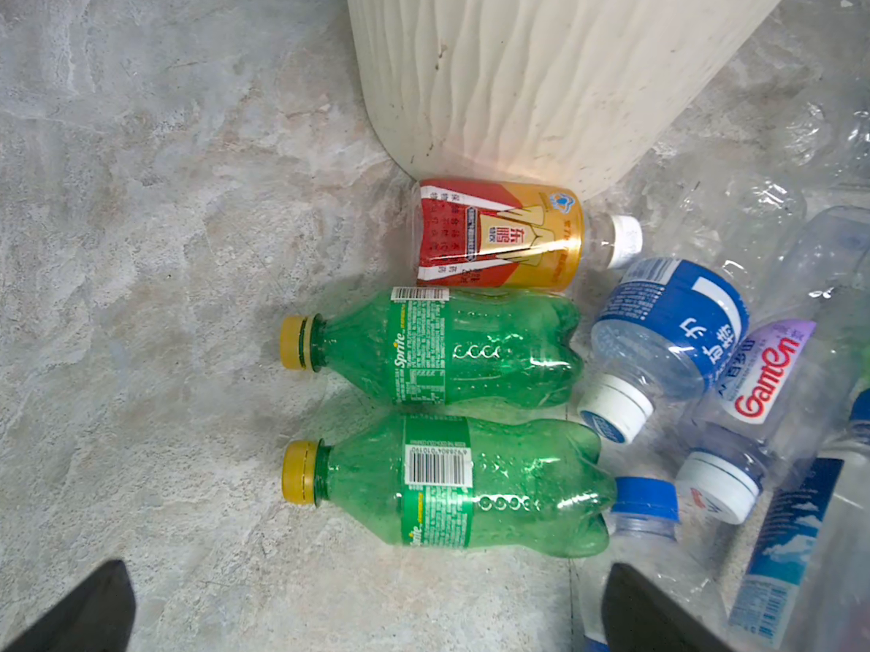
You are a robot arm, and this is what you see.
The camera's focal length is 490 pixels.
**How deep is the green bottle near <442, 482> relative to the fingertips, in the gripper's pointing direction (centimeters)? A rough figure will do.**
The approach depth from the fingertips to the green bottle near <442, 482> is about 11 centimeters.

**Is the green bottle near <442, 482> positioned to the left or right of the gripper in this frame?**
To center on the green bottle near <442, 482>, the arm must translate right.

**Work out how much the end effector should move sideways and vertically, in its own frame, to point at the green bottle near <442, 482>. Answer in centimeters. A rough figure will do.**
In the gripper's own frame, pointing the fingers straight at the green bottle near <442, 482> calls for a shift of 4 centimeters right and 8 centimeters down.

